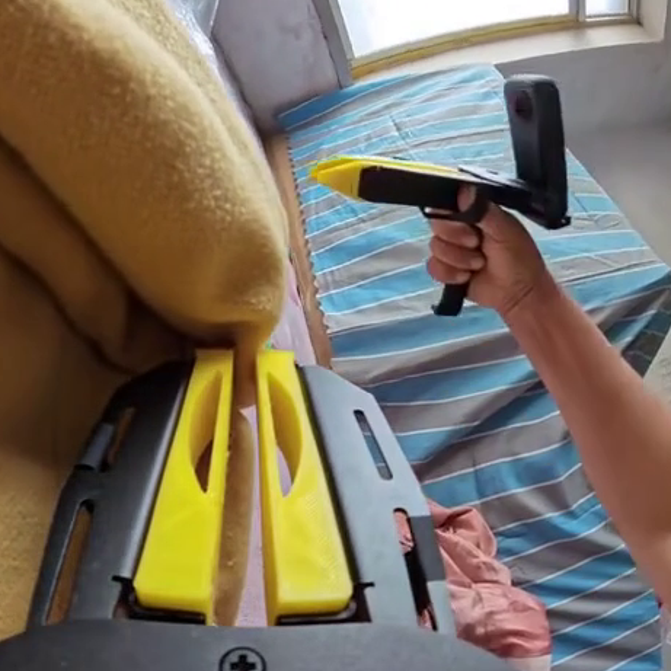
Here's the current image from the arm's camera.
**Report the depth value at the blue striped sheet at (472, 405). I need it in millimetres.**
approximately 1021 mm

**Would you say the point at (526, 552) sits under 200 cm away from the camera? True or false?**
true

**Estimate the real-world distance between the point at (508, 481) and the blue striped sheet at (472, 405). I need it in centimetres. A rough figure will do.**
approximately 22 cm

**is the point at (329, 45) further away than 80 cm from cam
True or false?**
true

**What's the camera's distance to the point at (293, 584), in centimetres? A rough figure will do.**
approximately 6 cm

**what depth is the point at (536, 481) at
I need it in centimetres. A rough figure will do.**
approximately 95 cm

